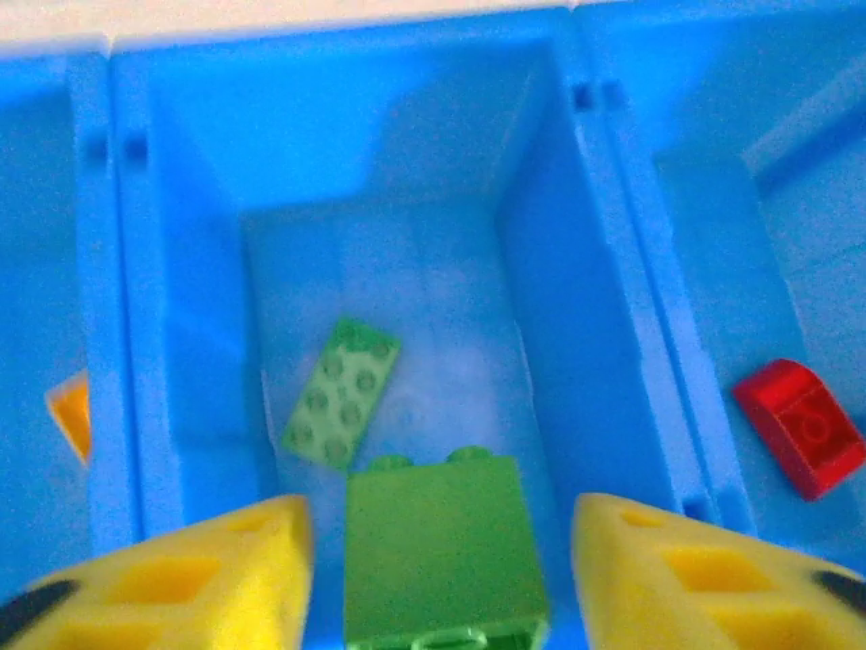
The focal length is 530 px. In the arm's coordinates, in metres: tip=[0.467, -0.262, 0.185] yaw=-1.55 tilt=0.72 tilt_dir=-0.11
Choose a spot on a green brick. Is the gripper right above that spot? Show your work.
Green brick: at (326, 427)
Where the gripper would land: (442, 522)
Error right in the picture ≈ -0.033 m
Error up in the picture ≈ 0.027 m
Picture right, in the arm's axes = (cos(yaw), sin(yaw)) = (cos(-1.55), sin(-1.55)) = (0.021, -1.000)
Picture up, in the arm's axes = (-sin(yaw), cos(yaw)) = (1.000, 0.021)
Move = error right · picture right + error up · picture up = -0.033 · (0.021, -1.000) + 0.027 · (1.000, 0.021) = (0.026, 0.034) m
Goal = tip + move = (0.467, -0.262) + (0.026, 0.034) = (0.493, -0.228) m
Length of the move = √(0.026² + 0.034²) = 0.043 m
Lined up (within 0.02 m)? 0.043 ≥ 0.02, so no
